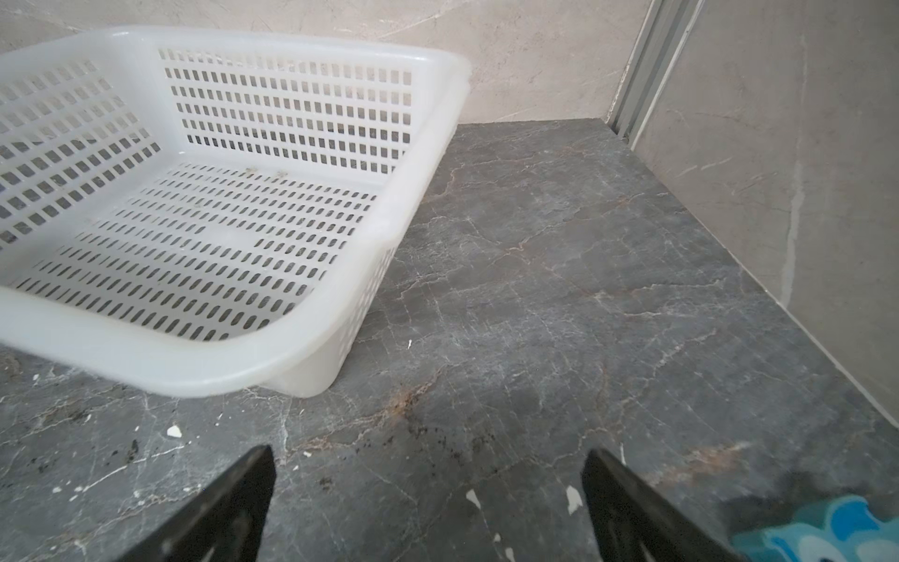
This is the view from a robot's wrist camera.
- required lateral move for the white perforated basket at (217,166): left
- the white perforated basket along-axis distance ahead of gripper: 274 mm
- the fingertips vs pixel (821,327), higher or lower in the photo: lower
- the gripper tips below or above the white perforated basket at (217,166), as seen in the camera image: below
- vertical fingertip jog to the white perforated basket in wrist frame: 42 mm up
